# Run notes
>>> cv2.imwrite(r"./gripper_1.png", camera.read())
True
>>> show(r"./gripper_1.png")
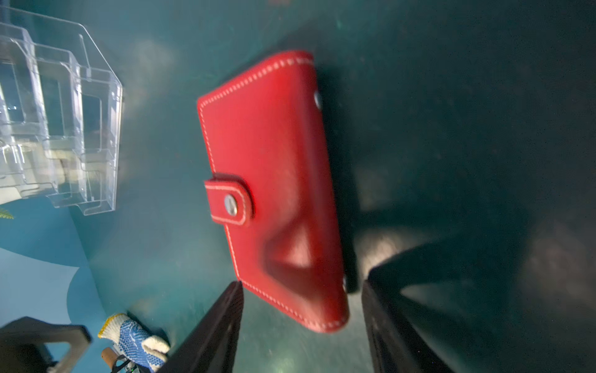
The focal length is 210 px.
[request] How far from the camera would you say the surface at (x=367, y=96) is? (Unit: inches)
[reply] Maybe 3.0 inches.
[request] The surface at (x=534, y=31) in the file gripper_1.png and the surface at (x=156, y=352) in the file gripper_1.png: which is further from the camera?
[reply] It's the surface at (x=156, y=352) in the file gripper_1.png.
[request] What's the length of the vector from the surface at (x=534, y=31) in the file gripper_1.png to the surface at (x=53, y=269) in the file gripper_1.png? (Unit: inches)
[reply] Approximately 34.1 inches.
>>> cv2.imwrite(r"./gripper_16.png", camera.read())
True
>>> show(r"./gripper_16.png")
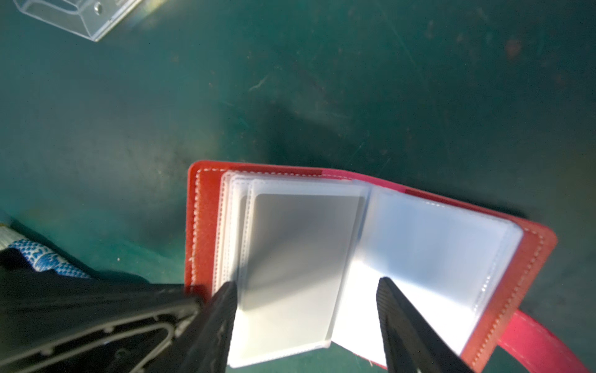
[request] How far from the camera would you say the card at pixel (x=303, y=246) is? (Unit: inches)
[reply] I'd estimate 3.7 inches.
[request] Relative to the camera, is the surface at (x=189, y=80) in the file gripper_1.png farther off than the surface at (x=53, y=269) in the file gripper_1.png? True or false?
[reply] False.
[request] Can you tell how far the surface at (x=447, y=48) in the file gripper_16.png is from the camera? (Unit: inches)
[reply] 3.5 inches from the camera.
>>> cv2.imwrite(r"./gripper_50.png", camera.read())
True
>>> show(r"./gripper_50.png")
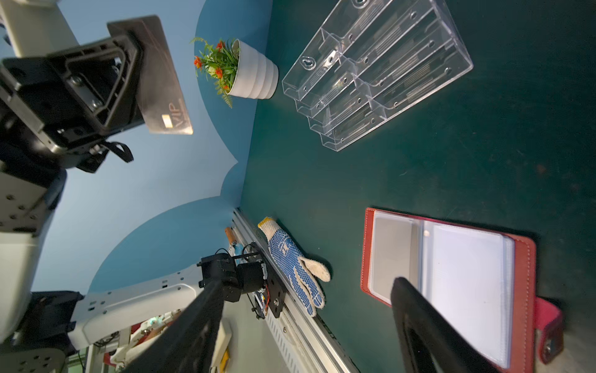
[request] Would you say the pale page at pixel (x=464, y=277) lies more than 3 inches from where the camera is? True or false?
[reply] True.
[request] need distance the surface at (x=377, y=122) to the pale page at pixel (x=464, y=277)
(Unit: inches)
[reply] 7.6 inches or so.
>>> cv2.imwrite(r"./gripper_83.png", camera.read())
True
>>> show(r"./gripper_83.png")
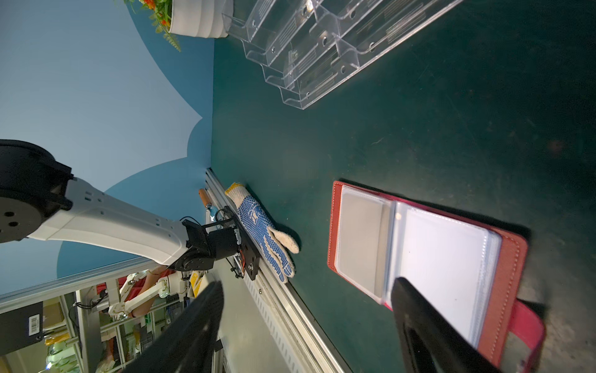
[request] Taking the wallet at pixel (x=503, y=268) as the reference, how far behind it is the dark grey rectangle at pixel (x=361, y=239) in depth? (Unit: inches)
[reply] Roughly 3.2 inches farther from the camera.
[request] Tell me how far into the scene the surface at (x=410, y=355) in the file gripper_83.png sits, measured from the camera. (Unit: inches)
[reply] Around 3.2 inches.
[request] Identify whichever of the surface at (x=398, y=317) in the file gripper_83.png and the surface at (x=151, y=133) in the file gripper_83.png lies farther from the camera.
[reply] The surface at (x=151, y=133) in the file gripper_83.png.
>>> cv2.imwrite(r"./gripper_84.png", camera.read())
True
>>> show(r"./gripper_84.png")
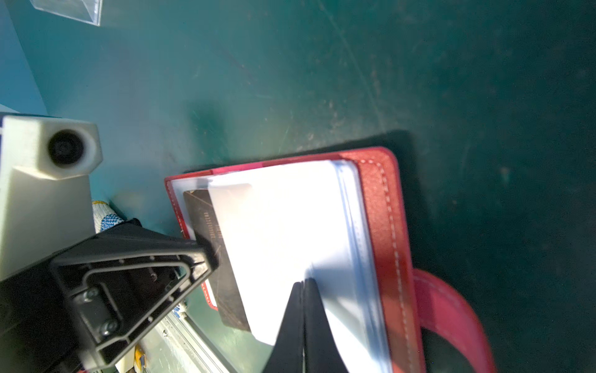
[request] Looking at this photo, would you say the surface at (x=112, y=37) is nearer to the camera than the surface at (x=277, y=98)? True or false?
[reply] False.
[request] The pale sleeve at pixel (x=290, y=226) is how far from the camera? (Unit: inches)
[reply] Maybe 3.5 inches.
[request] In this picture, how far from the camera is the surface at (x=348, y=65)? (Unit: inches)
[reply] The surface at (x=348, y=65) sits about 2.6 inches away.
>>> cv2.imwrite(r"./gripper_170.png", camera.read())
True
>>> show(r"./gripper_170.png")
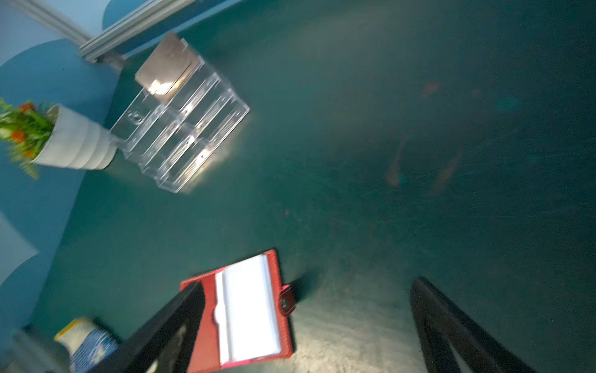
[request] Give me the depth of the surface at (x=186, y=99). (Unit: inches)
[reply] That's 13.6 inches.
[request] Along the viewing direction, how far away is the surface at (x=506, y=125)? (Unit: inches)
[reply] Maybe 7.8 inches.
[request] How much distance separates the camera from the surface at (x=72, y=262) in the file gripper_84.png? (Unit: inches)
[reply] Around 4.1 inches.
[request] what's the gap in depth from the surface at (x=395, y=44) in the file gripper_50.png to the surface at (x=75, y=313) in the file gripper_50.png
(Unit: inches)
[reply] I'd say 3.2 inches.
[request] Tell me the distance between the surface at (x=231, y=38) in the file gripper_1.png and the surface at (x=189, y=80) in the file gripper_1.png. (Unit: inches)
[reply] Just about 1.8 inches.
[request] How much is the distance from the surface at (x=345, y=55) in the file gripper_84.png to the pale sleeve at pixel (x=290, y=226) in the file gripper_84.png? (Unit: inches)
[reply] Approximately 2.4 inches.
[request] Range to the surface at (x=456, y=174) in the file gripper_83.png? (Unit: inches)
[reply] Looks like 6.1 inches.
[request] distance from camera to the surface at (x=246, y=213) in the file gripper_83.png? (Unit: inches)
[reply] I'd say 16.8 inches.
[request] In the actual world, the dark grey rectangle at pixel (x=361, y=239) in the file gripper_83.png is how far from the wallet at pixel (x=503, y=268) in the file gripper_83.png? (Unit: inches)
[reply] Straight line: 4.1 inches.
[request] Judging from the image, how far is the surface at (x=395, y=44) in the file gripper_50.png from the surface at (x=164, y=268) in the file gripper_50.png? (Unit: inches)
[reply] Best guess: 33.0 inches.
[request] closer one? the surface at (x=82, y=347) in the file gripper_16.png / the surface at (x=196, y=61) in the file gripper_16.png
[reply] The surface at (x=82, y=347) in the file gripper_16.png, by the look of it.
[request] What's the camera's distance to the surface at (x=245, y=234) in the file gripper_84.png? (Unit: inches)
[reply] It's roughly 4.2 inches from the lens.
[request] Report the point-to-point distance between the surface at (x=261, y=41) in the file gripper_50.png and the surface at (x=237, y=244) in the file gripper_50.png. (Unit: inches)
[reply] Somewhere around 24.3 inches.
